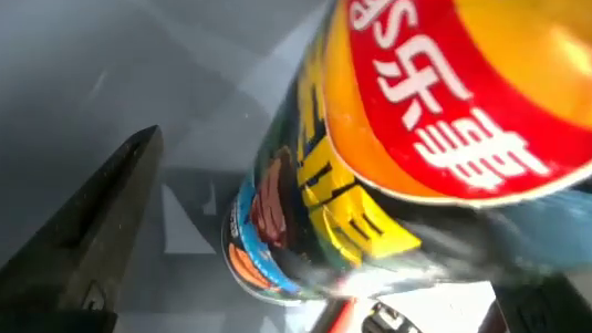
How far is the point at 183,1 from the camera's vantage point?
24.2 centimetres

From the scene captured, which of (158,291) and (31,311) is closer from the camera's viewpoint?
(31,311)

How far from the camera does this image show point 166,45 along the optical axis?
0.225 metres

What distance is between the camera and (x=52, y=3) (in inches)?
8.43

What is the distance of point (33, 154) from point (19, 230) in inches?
1.57

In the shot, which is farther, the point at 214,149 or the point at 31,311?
the point at 214,149

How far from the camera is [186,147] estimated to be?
201mm

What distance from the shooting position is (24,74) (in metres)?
0.192

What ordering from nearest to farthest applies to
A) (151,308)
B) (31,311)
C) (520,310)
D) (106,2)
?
1. (31,311)
2. (520,310)
3. (151,308)
4. (106,2)

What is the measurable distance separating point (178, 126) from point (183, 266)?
79mm

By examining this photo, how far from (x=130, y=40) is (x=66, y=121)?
0.066 meters

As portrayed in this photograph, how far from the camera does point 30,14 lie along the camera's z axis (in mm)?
207

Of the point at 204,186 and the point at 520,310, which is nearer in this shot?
the point at 520,310

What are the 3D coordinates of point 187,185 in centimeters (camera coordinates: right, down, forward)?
(-5.9, 1.0, 19.3)

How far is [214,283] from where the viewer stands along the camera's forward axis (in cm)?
17.7

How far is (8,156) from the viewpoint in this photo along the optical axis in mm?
174

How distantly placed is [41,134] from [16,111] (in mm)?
20

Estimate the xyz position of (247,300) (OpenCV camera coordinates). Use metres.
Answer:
(-0.024, 0.066, 0.177)

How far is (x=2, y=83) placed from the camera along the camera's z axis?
0.187 metres

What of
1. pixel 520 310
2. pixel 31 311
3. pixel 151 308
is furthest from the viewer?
pixel 151 308

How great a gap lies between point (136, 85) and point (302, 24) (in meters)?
0.125

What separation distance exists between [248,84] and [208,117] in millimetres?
36

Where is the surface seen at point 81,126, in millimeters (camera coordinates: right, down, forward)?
(-117, -22, 190)
